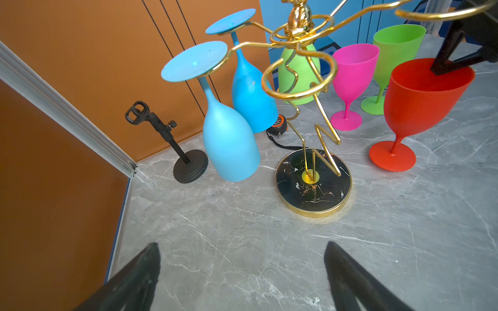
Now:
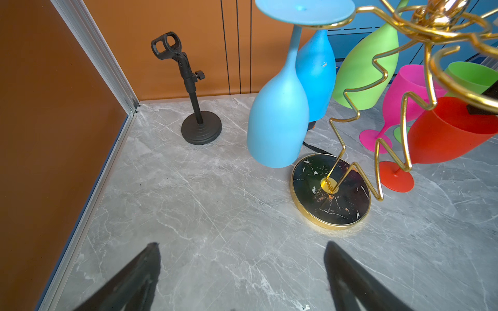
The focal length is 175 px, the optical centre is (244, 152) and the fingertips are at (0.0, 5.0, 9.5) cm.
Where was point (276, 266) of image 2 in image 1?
[280, 269]
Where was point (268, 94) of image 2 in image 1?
[207, 125]
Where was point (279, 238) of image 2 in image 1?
[277, 241]
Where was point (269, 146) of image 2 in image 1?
[226, 164]
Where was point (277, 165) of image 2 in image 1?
[242, 178]
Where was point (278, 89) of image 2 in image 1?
[212, 120]
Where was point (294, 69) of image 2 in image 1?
[215, 101]
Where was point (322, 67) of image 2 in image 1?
[252, 85]
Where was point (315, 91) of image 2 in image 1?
[257, 104]
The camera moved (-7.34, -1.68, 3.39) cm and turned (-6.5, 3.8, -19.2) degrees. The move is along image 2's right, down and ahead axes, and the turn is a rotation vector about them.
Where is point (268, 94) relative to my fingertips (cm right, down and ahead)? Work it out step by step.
Match in image 1: (207, 125)
Lens distortion: small
Without the rotation = (207, 125) rotated by (6.5, -3.8, 19.2) degrees = (209, 91)
Disparity in x = 209 - 268 = -59 px
Pixels from centre = 209 - 244 = -35 px
Depth = (focal length * move right - pixels from centre * move ahead) / disparity = (175 * (-7.34) - (-35) * 3.39) / (-59) = (-1284.5 - (-118.65)) / (-59) = -1165.85 / (-59) = 19.8 cm
Right of the camera ≈ 2.7 cm
Down from the camera ≈ -6.2 cm
Offset = (right, down, depth) - fingertips = (2.7, -6.2, 19.8) - (0.0, 5.0, 9.5) = (2.7, -11.2, 10.3) cm
If I closed now, would that point be between the fingertips? no
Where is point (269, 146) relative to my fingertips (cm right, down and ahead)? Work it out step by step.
Match in image 1: (226, 164)
Lens distortion: small
Without the rotation = (226, 164) rotated by (6.5, -3.8, 19.2) degrees = (215, 136)
Disparity in x = 215 - 269 = -54 px
Pixels from centre = 215 - 244 = -29 px
Depth = (focal length * move right - pixels from centre * move ahead) / disparity = (175 * (-7.34) - (-29) * 3.39) / (-54) = (-1284.5 - (-98.31)) / (-54) = -1186.19 / (-54) = 22.0 cm
Right of the camera = (x - centre x) * depth / focal length = (269 - 244) * 22.0 / 175 = 3.1 cm
Down from the camera = (y - centre y) * depth / focal length = (146 - 152) * 22.0 / 175 = -0.8 cm
Offset = (right, down, depth) - fingertips = (3.1, -0.8, 22.0) - (0.0, 5.0, 9.5) = (3.1, -5.8, 12.5) cm
If I closed now, would that point be between the fingertips? no
